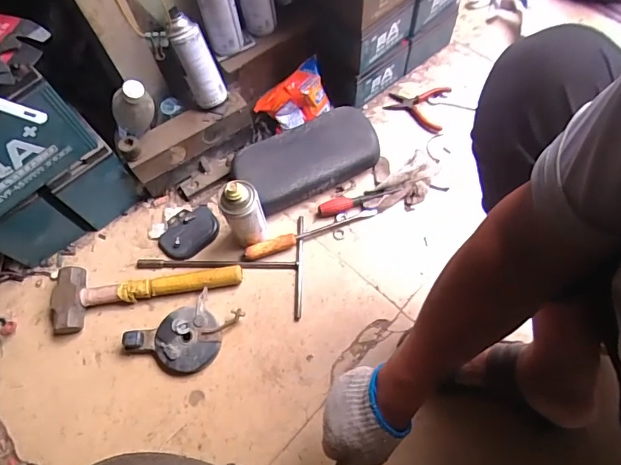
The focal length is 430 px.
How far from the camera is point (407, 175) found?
85.5 centimetres

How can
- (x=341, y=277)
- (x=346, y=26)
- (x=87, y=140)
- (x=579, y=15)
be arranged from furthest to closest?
1. (x=579, y=15)
2. (x=346, y=26)
3. (x=341, y=277)
4. (x=87, y=140)

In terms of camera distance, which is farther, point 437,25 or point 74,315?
point 437,25

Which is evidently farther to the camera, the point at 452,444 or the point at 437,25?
the point at 437,25

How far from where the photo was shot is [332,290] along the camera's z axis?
0.797 metres

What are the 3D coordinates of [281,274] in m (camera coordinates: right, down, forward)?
(-0.054, 0.078, 0.803)

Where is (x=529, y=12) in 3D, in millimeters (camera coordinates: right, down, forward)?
(525, -526, 1040)

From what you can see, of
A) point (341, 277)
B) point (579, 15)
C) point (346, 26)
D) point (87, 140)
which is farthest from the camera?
point (579, 15)

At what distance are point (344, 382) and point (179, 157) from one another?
525 mm

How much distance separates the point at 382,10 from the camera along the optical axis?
30.75 inches

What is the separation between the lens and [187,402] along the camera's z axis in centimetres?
72.1

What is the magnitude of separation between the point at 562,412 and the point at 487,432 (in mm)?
201

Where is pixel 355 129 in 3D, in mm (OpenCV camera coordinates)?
(91, -209, 876)

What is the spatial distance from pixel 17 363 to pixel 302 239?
1.788ft

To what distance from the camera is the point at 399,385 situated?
1.529 feet

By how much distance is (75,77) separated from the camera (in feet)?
2.557

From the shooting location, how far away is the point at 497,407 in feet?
2.514

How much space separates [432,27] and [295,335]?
72.2cm

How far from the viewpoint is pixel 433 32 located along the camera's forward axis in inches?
38.26

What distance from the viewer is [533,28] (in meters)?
1.036

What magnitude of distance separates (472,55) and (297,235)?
0.633 m

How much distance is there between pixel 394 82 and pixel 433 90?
0.089 m

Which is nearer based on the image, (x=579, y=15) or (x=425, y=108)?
(x=425, y=108)
